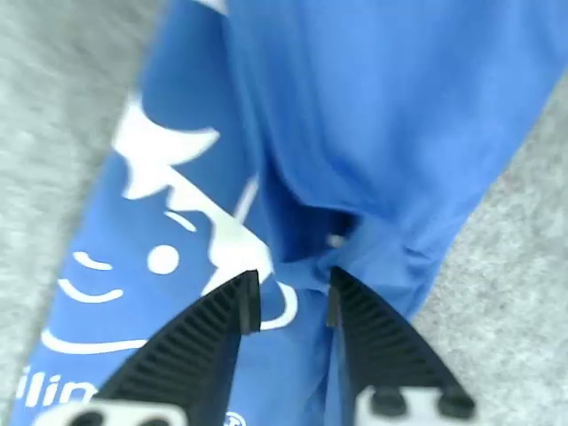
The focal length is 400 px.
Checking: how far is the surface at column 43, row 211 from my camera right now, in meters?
Approx. 0.152 m
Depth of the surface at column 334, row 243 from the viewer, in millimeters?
Approx. 134 mm
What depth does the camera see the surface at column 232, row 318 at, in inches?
Approx. 4.3 in
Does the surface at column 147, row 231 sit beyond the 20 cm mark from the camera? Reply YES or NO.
NO
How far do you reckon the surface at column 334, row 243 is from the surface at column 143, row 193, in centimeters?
Approx. 6.6 cm
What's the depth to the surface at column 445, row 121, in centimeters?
Approx. 12.0 cm
